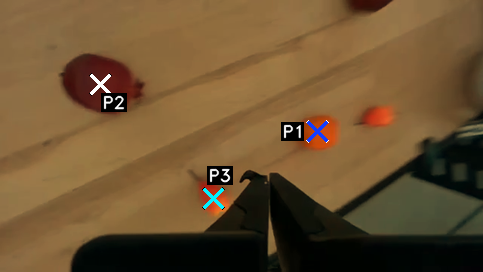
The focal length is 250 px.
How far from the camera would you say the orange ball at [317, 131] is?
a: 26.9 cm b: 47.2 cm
a
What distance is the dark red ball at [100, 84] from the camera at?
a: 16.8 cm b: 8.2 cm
a
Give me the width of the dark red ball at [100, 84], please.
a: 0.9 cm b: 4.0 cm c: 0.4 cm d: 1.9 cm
b
